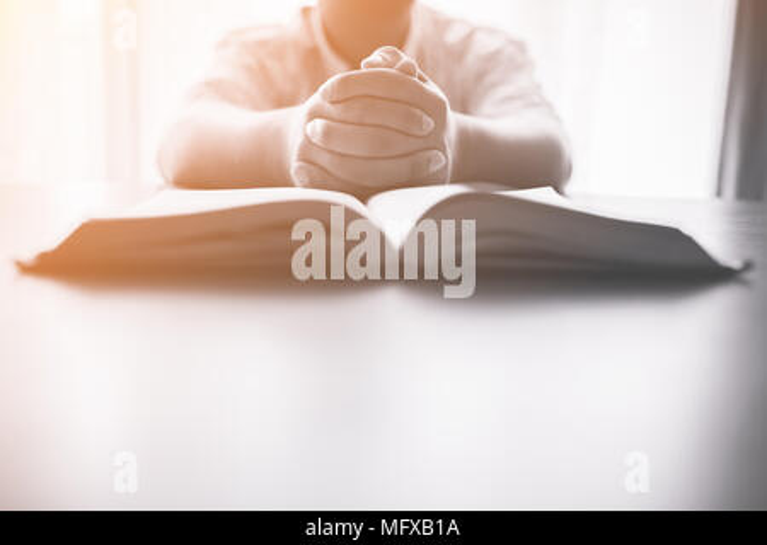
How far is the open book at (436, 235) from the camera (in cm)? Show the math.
Edges: (18, 262), (751, 266)
True size ≈ 36.5 cm
Apparent size = √((751 - 18)² + (266 - 262)²) = 733 px
Focal length ≈ 660 px
Distance from the camera = focal length × true size / apparent size = 660 × 36.5 / 733 = 32.9 cm
